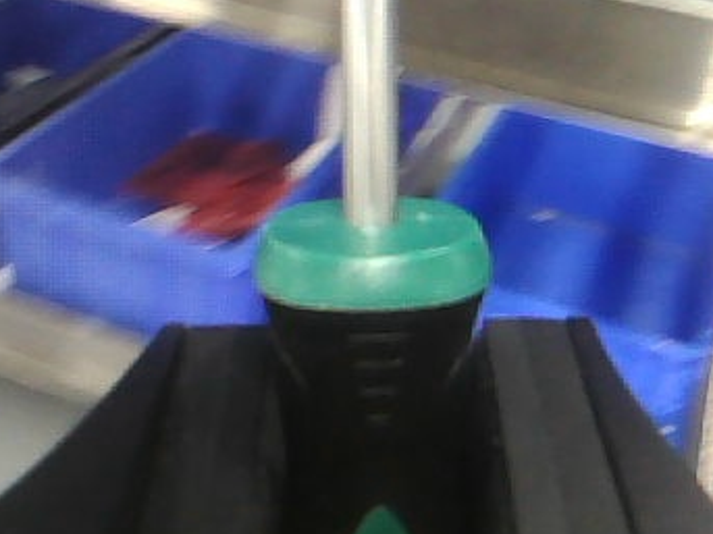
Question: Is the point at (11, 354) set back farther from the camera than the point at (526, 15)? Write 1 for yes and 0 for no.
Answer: 1

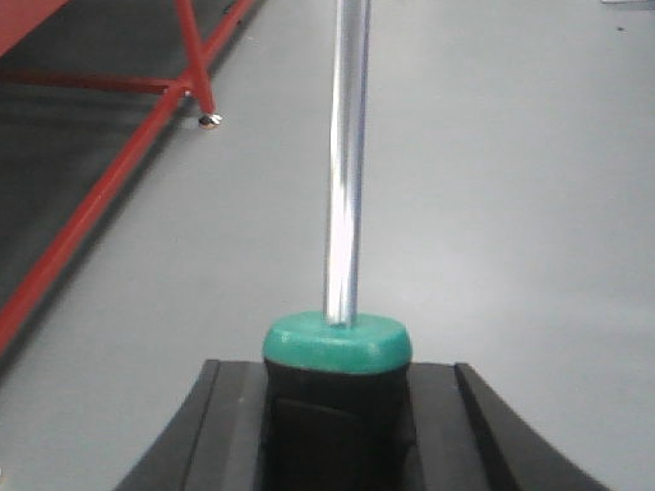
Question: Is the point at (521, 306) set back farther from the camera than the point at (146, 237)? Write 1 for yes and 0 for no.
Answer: 0

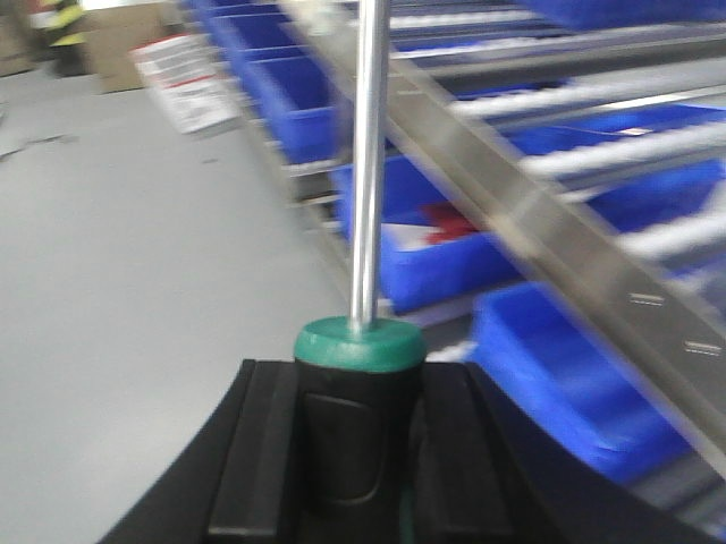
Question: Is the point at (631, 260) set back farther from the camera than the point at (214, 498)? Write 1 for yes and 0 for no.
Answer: 1

